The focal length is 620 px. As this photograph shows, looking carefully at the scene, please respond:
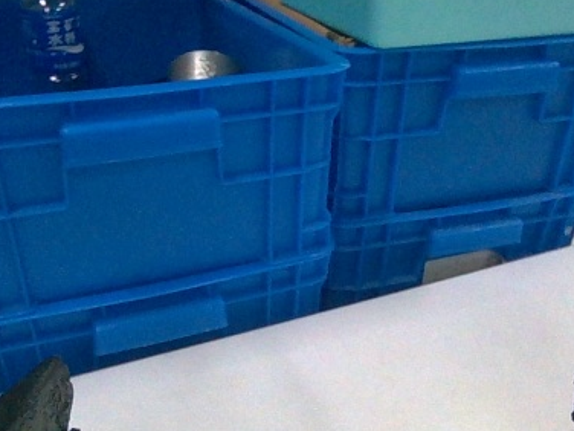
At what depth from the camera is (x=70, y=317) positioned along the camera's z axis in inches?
17.80

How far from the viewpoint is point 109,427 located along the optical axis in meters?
0.412

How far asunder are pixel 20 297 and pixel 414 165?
0.347 meters

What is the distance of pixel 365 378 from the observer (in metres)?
0.460

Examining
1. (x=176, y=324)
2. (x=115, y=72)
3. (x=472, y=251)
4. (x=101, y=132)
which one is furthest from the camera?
(x=115, y=72)

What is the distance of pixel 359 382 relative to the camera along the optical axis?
0.455m

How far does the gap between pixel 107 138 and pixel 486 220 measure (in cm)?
38.8

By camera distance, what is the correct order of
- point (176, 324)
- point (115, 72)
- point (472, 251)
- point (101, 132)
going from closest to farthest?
point (101, 132) < point (176, 324) < point (472, 251) < point (115, 72)

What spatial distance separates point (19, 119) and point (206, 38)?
43.4 cm

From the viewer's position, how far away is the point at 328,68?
0.451m

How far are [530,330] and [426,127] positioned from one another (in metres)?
0.195

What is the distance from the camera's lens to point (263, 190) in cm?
47.1

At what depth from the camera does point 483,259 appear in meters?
0.641

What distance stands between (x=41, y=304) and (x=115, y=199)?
97 millimetres

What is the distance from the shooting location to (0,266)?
1.374 ft

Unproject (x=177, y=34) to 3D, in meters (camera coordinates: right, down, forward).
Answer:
(-0.138, -0.229, 0.789)

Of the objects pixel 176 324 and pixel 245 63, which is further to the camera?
pixel 245 63

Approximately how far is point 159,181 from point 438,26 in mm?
254

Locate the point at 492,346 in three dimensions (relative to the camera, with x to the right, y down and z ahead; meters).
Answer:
(0.166, 0.106, 0.497)

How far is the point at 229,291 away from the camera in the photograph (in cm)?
49.9

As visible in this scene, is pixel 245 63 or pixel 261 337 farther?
pixel 245 63

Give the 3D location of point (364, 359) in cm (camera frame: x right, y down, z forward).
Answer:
(6.0, 11.3, 47.7)

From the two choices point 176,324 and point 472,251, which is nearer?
point 176,324
